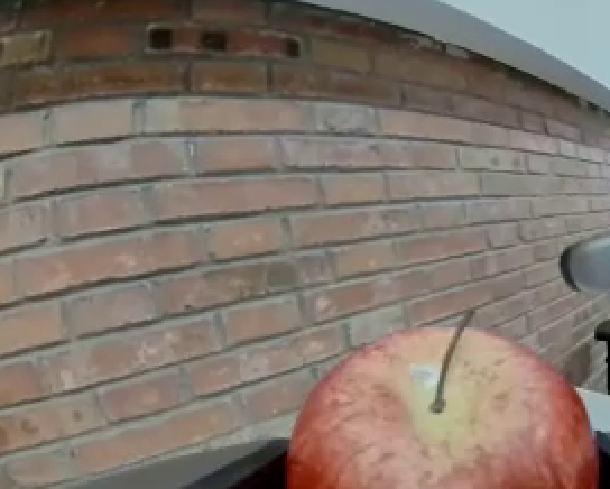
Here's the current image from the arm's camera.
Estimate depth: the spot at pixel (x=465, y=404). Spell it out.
Fifty-three millimetres

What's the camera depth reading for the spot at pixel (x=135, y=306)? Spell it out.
Four hundred forty-six millimetres

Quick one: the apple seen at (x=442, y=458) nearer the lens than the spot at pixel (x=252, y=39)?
Yes

